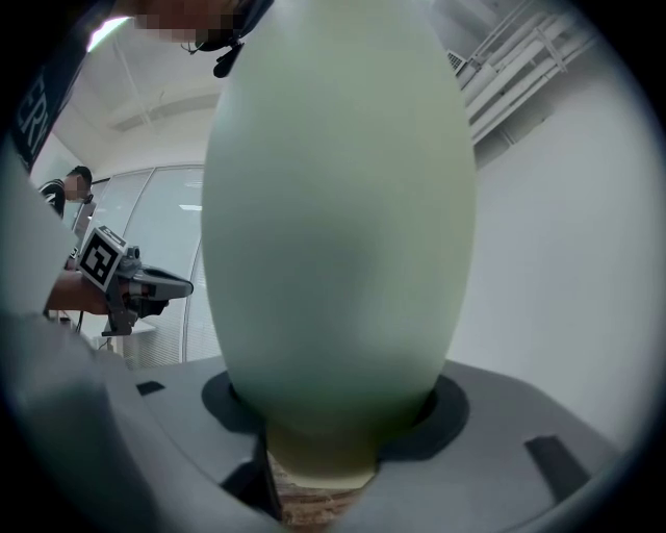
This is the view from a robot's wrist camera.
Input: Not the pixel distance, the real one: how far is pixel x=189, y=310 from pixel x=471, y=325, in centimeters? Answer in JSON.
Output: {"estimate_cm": 246.9}
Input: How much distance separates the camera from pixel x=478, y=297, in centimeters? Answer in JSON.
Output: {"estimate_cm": 119.9}
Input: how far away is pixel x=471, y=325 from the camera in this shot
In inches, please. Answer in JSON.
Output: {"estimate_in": 46.9}
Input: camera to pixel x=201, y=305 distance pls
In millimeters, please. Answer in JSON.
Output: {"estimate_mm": 957}
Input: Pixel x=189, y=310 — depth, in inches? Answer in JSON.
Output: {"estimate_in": 36.1}
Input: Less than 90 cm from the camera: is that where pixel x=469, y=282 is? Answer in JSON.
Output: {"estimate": false}
